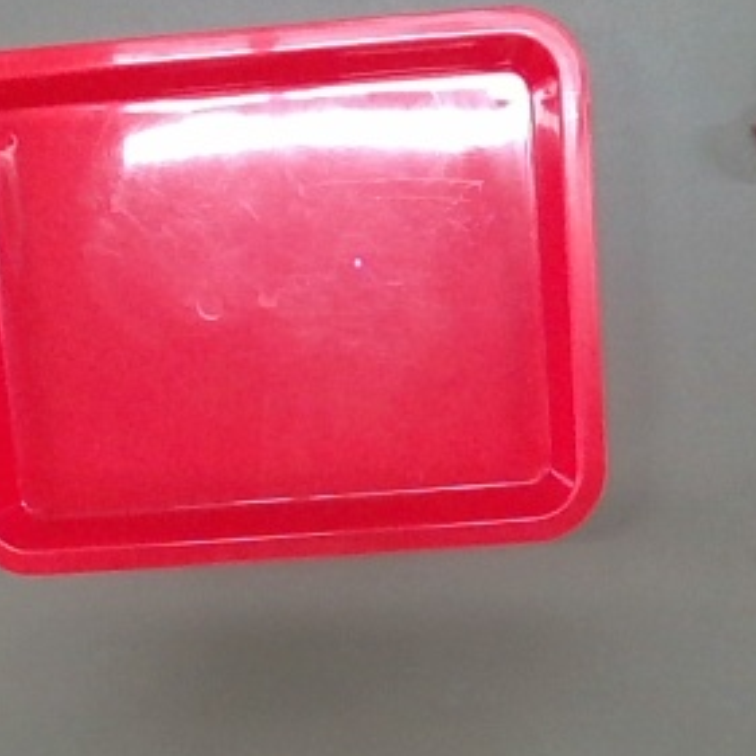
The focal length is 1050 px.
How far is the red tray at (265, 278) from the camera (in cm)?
52.0
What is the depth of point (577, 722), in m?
0.573
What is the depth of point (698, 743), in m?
0.574
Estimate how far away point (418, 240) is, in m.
0.540
